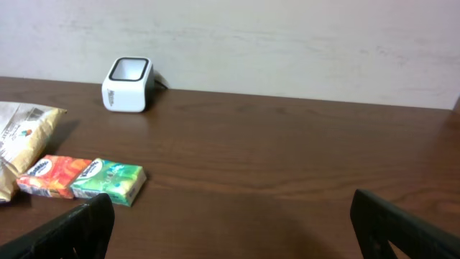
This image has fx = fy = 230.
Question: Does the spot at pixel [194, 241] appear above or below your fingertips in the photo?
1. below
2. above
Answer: 1.

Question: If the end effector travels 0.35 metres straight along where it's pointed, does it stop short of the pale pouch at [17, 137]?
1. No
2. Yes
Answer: 1.

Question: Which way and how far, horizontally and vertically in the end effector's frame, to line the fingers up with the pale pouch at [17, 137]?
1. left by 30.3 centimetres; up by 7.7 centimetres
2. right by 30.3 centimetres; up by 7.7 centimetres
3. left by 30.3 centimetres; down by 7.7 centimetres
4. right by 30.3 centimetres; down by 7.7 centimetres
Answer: 3.

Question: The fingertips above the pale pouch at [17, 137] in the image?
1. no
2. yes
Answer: 1.

